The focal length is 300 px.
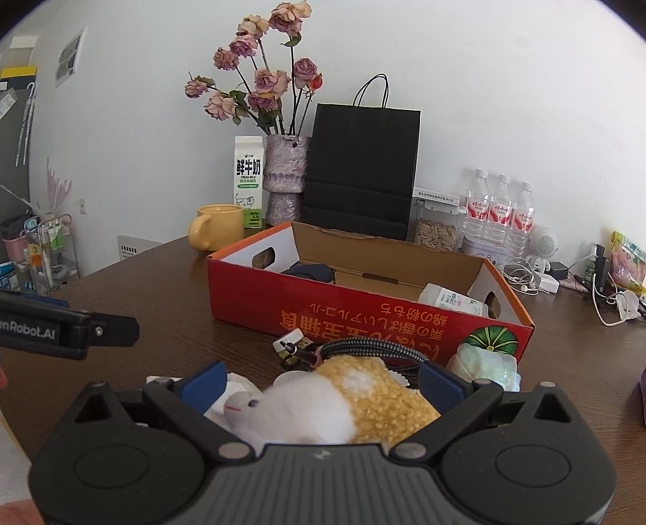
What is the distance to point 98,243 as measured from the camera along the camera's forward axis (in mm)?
1214

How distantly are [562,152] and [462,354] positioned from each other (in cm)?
71.5

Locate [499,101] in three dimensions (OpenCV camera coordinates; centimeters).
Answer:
(43.4, -47.1, 53.7)

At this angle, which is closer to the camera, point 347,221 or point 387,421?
point 387,421

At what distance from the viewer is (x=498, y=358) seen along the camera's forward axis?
19.7 cm

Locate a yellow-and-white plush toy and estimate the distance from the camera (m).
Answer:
(347,400), 0.158 m

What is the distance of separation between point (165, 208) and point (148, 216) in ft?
0.387

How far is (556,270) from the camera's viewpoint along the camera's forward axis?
58.5cm

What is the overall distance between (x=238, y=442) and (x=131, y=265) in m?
0.496

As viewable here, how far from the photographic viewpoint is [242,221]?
54.8cm

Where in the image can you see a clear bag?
(487, 364)

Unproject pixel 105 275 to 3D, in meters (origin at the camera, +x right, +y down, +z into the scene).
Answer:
(-0.353, -0.026, 0.394)

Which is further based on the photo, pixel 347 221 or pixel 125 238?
pixel 125 238

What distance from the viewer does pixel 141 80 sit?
81.4cm

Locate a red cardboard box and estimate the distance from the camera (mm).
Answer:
(363,319), 260 mm

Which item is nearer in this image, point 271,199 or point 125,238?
point 271,199

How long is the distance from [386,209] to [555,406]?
2.023 feet

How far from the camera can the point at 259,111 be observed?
634mm

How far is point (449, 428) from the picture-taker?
2.50 inches

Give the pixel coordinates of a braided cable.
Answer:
(363, 349)

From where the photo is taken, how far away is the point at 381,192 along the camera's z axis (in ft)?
2.067
